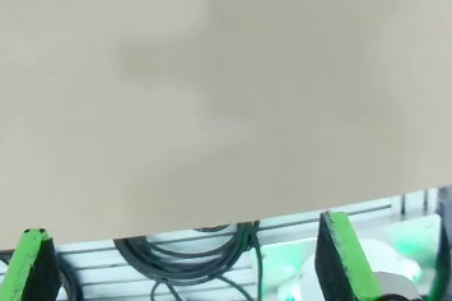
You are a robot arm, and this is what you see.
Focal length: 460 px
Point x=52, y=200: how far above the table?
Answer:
around 0.0cm
